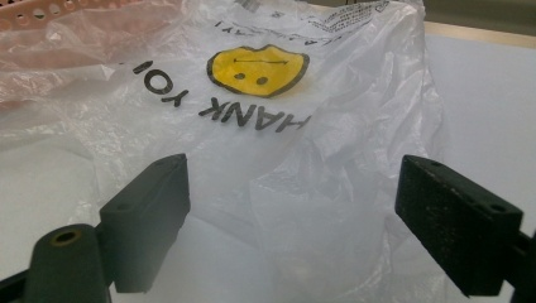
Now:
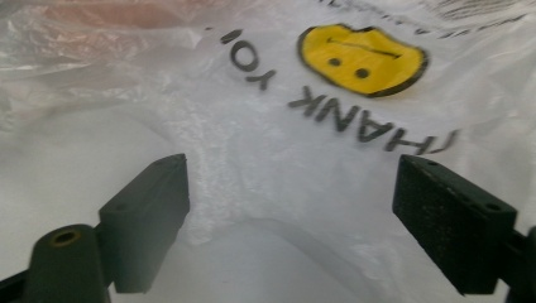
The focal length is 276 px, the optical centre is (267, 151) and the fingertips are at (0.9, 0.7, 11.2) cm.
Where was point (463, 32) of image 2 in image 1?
[338, 37]
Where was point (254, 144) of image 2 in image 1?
[168, 148]
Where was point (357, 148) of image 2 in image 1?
[256, 136]
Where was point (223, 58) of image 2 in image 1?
[137, 86]
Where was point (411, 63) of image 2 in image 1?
[295, 65]
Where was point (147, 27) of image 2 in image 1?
[62, 67]
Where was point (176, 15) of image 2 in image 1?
[93, 57]
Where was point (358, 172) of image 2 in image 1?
[260, 154]
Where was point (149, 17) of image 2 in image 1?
[66, 60]
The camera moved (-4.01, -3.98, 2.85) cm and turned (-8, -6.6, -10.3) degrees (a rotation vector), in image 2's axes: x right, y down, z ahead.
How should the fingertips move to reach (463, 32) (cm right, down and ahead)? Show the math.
Match in image 1: (338, 37)
Lens distortion: small
With the camera's turn undone = (338, 37) rotated by (8, 6.6, 10.3) degrees = (405, 2)
Shift in x = 405 - 463 = -58 px
Pixels from centre = 405 - 267 = 138 px
Depth = (focal length · move right - pixels from centre · move ahead) / shift = (276 · (-4.01) - 138 · 2.85) / (-58) = (-1106.76 - 393.3) / (-58) = -1500.06 / (-58) = 25.9 cm
Right of the camera ≈ 18.6 cm
Down from the camera ≈ -11.3 cm
From the fingertips = (right, down, depth) - fingertips = (18.6, -11.3, 25.9) - (0.9, 0.7, 11.2) = (17.7, -12.0, 14.7) cm
Would the fingertips close on that exact spot? no
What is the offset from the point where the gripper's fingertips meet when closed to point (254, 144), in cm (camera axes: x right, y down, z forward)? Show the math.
Match in image 1: (168, 148)
Lens distortion: small
With the camera's turn undone = (168, 148) rotated by (8, 6.6, 10.3) degrees = (207, 95)
Shift in y = 95 - 144 = -49 px
Pixels from centre = 95 - 151 = -56 px
Depth = (focal length · move down - pixels from centre · move ahead) / shift = (276 · (-3.98) - (-56) · 2.85) / (-49) = (-1098.48 - (-159.6)) / (-49) = -938.88 / (-49) = 19.2 cm
Right of the camera = (x - centre x) · depth / focal length = (254 - 267) · 19.2 / 276 = -0.9 cm
Down from the camera = (y - centre y) · depth / focal length = (144 - 151) · 19.2 / 276 = -0.5 cm
From the fingertips = (right, down, depth) - fingertips = (-0.9, -0.5, 19.2) - (0.9, 0.7, 11.2) = (-1.8, -1.2, 8.0) cm
Would the fingertips close on that exact spot? no
